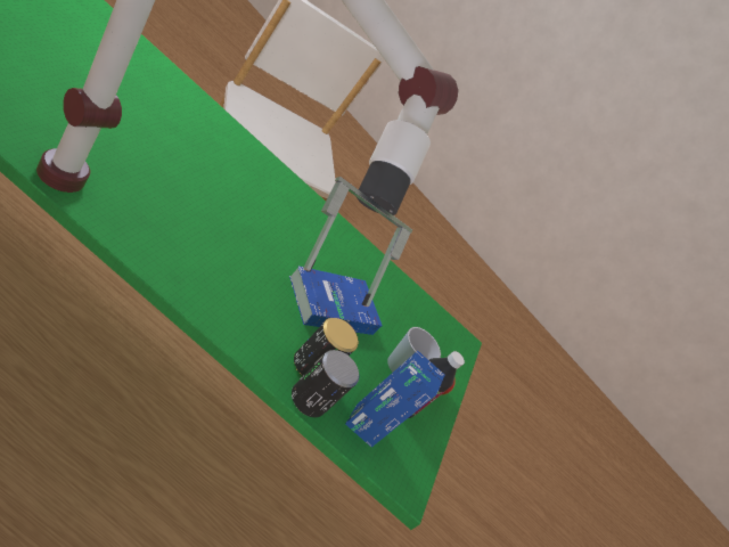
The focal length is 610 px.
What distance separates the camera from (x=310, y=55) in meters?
2.205

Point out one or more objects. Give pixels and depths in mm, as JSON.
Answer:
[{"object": "cup", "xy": [418, 342], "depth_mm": 1317}, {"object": "box", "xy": [395, 399], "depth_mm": 1051}, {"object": "can", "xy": [325, 384], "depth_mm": 1021}]

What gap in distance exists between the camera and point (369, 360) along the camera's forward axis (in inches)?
50.09

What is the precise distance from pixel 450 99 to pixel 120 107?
543mm

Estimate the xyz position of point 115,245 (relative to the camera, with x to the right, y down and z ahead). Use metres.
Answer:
(-0.425, -0.047, 1.065)

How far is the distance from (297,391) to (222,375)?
3.163ft

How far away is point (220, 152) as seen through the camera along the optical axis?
4.702 feet

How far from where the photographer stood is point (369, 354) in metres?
1.284

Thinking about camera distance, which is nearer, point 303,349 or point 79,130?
point 79,130

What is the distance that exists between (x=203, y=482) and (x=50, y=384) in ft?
1.546

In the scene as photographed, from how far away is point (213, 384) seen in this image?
1.917 metres

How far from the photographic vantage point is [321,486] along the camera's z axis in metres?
1.913

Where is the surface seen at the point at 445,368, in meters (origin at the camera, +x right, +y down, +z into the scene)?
(0.155, 0.181, 1.156)

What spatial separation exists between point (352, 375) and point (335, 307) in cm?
24.6

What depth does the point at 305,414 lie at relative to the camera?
1066 mm

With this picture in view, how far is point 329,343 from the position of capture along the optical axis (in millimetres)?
1070

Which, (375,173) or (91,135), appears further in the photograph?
(91,135)

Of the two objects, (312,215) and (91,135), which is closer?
(91,135)
